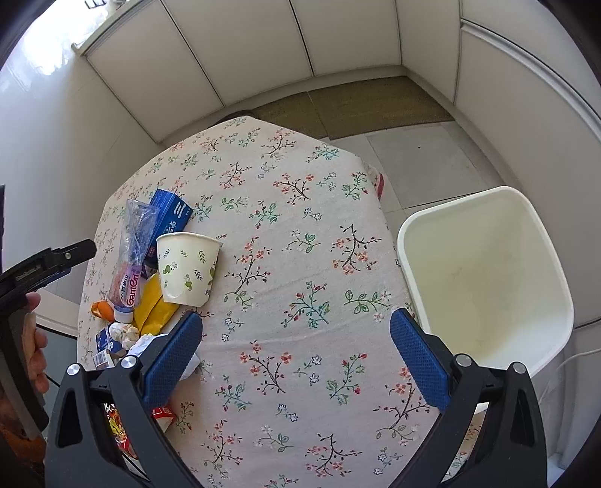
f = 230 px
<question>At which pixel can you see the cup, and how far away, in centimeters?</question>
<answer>x=186, y=268, 23.3 centimetres</answer>
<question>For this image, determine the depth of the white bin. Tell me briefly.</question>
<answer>31.4 centimetres or so.</answer>
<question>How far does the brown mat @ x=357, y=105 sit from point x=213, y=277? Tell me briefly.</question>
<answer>Somewhere around 81.1 centimetres.</answer>
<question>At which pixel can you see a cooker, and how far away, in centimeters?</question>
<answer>I don't see the cooker anywhere in the frame.</answer>
